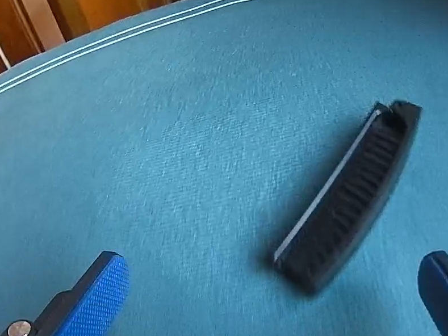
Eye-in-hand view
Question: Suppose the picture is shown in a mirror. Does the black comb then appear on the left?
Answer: yes

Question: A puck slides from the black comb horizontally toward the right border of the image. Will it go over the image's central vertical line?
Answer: no

